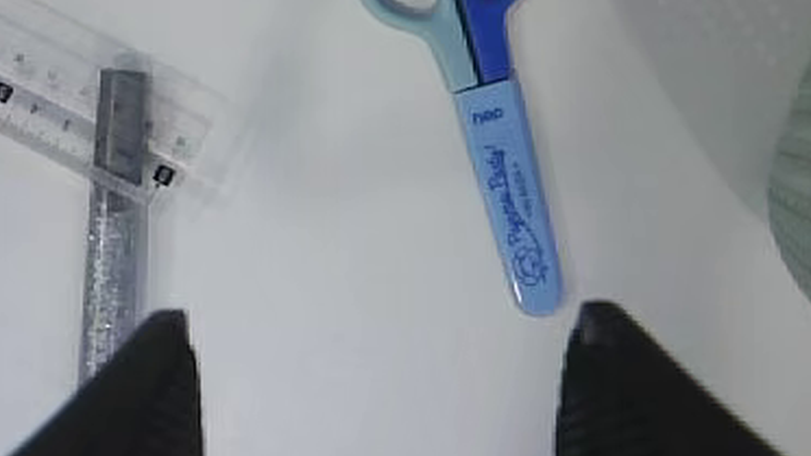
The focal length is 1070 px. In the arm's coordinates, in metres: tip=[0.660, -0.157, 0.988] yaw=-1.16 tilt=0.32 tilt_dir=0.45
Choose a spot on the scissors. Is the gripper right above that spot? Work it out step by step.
Scissors: pixel (463, 27)
Spot straight below the gripper: (368, 131)
Error right in the picture ≈ 0.027 m
Error up in the picture ≈ 0.031 m
Picture right, in the arm's axes = (cos(yaw), sin(yaw)) = (cos(-1.16), sin(-1.16)) = (0.399, -0.917)
Picture up, in the arm's axes = (-sin(yaw), cos(yaw)) = (0.917, 0.399)
Move = error right × picture right + error up × picture up = 0.027 × (0.399, -0.917) + 0.031 × (0.917, 0.399) = (0.039, -0.012) m
New position = tip + move = (0.660, -0.157) + (0.039, -0.012) = (0.699, -0.169) m
Length of the move = √(0.039² + (-0.012)²) = 0.041 m
Lined up (within 0.02 m)? 0.041 ≥ 0.02, so no
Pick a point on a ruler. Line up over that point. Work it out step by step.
Ruler: pixel (18, 66)
Spot straight below the gripper: (368, 131)
Error right in the picture ≈ -0.099 m
Error up in the picture ≈ 0.019 m
Picture right, in the arm's axes = (cos(yaw), sin(yaw)) = (cos(-1.16), sin(-1.16)) = (0.399, -0.917)
Picture up, in the arm's axes = (-sin(yaw), cos(yaw)) = (0.917, 0.399)
Move = error right × picture right + error up × picture up = -0.099 × (0.399, -0.917) + 0.019 × (0.917, 0.399) = (-0.022, 0.098) m
New position = tip + move = (0.660, -0.157) + (-0.022, 0.098) = (0.638, -0.059) m
Length of the move = √((-0.022)² + 0.098²) = 0.100 m
Lined up before moving (within 0.02 m)? 0.100 ≥ 0.02, so no
